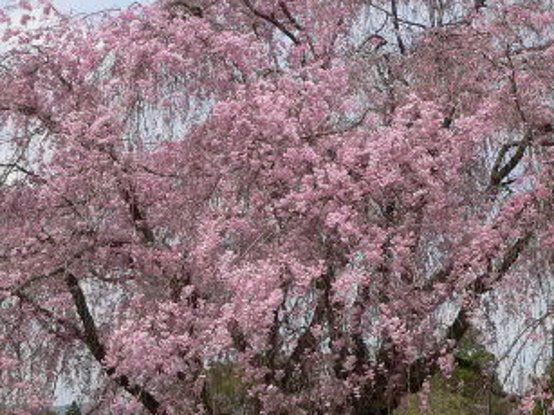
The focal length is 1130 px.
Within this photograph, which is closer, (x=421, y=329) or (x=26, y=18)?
(x=421, y=329)

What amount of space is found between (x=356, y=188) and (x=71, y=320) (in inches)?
117

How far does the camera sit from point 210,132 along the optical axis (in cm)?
877

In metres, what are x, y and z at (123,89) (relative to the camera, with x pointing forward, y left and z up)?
(9.09, 1.22, 0.95)

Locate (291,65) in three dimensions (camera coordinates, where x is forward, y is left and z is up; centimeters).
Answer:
(1019, -13, 128)

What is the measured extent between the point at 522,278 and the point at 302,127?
6.55 feet

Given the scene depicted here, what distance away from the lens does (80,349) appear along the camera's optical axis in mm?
9860

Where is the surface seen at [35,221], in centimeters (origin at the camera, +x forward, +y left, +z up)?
(908, 192, -11)

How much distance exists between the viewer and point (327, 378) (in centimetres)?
820

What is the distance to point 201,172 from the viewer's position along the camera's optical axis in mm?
8793

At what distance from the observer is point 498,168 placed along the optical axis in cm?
921

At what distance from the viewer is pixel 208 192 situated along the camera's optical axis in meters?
8.63

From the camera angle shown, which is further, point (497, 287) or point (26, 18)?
point (26, 18)

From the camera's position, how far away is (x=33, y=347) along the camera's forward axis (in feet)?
31.7

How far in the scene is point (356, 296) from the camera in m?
7.97

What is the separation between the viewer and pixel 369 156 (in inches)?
325

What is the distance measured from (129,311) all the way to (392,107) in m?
2.71

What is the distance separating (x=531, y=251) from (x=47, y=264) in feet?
12.1

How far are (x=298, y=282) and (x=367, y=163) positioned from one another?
118 cm

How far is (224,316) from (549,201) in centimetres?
244
